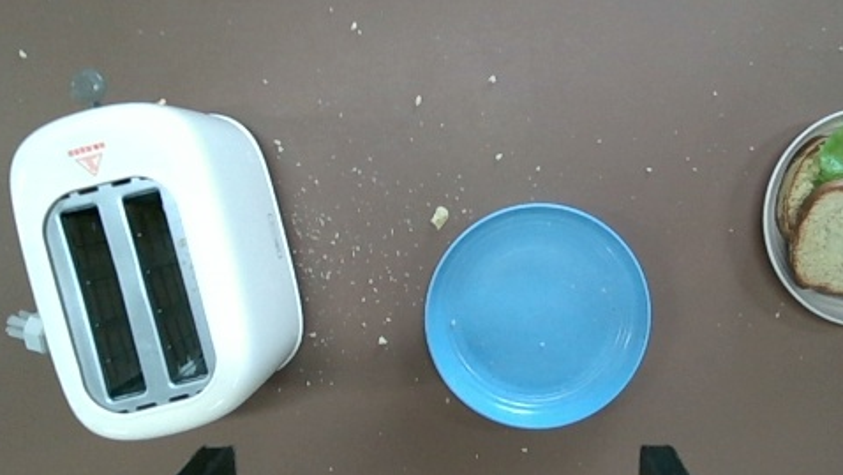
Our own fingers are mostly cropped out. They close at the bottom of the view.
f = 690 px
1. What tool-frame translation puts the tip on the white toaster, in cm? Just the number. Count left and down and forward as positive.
+20.9, -0.7, +29.0
